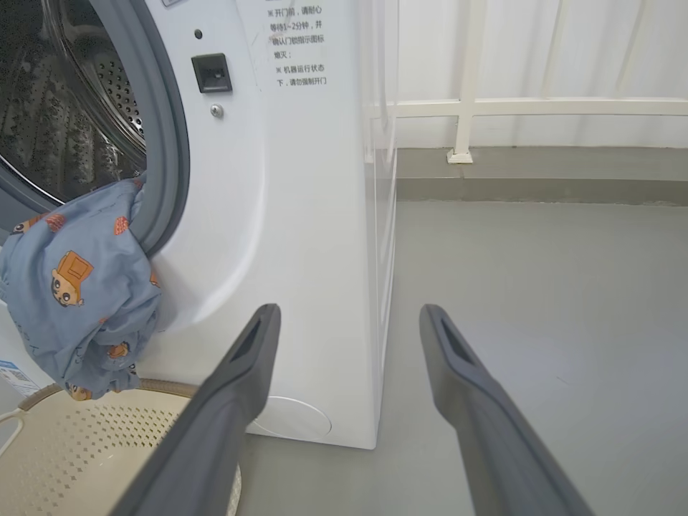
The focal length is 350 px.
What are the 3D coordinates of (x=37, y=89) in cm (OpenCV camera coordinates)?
(-44.5, -24.6, 47.9)

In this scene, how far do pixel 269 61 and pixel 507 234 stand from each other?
2.446ft

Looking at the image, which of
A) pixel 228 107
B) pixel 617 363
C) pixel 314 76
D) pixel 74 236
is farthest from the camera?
pixel 617 363

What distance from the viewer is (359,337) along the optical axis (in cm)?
30.6

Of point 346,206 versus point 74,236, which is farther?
point 74,236

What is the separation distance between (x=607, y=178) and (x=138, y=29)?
1.009 meters

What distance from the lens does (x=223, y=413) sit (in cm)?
6.6

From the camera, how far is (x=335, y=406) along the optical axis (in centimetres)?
38.0

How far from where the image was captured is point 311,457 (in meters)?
0.456

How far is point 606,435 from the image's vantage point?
17.20 inches

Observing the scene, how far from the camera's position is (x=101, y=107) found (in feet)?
1.851

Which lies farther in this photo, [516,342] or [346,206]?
[516,342]

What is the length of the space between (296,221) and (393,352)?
0.388 metres

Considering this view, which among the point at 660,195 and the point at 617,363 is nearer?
the point at 617,363

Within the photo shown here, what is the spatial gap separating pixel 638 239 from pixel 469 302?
43.7 centimetres

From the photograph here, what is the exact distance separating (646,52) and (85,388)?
4.004ft

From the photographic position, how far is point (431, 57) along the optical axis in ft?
2.769

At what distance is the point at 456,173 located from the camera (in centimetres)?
91.6

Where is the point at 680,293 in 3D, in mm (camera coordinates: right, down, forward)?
(605, 64, 609)

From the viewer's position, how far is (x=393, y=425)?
0.477 meters

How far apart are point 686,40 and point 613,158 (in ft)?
0.968

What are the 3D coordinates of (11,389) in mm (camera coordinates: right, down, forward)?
(-583, 231, 579)

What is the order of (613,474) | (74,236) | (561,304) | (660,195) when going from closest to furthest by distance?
(74,236), (613,474), (561,304), (660,195)
